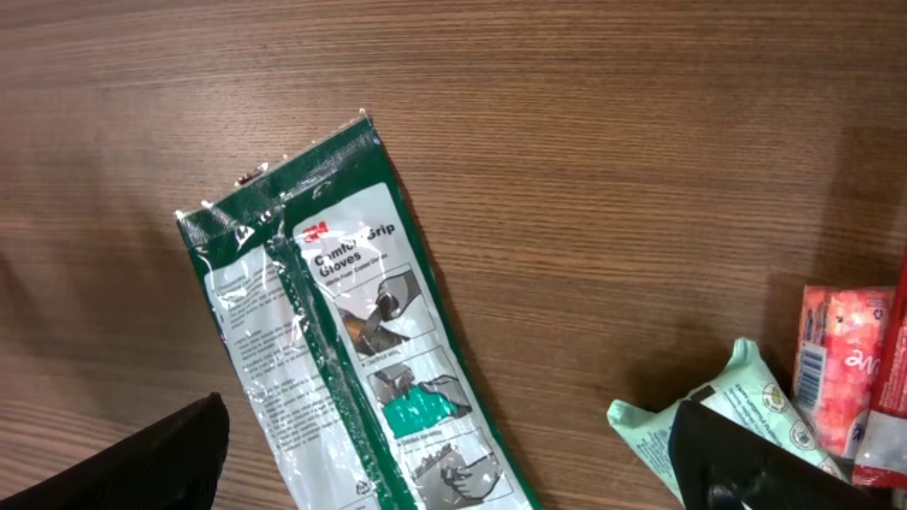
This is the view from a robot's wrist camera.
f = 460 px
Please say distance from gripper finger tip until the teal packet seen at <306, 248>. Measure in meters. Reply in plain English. The distance separating the teal packet seen at <306, 248> from the fingertips is 0.200 meters.
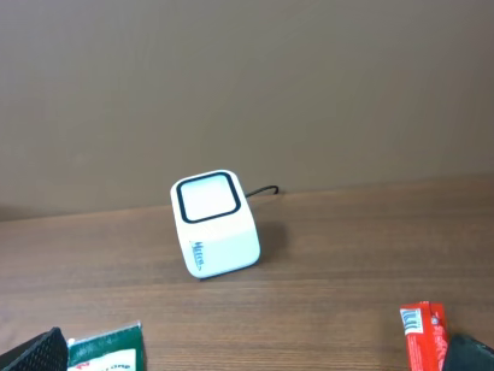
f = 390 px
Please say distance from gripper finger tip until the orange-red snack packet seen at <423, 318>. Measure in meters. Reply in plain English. The distance separating the orange-red snack packet seen at <423, 318> from the fingertips is 0.243 meters.
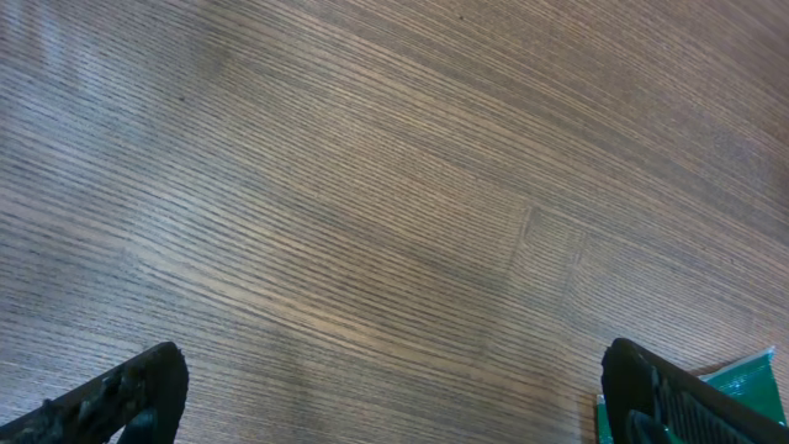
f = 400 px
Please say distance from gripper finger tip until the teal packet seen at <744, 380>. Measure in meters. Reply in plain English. The distance separating the teal packet seen at <744, 380> from the fingertips is 0.270 meters.
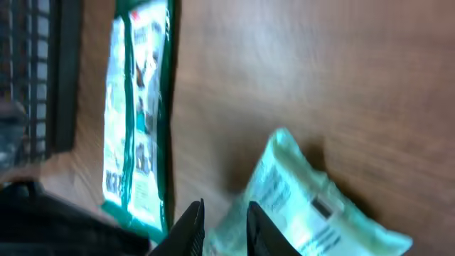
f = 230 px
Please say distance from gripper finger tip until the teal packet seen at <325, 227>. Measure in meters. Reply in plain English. The distance separating the teal packet seen at <325, 227> from the fingertips is 0.052 meters.
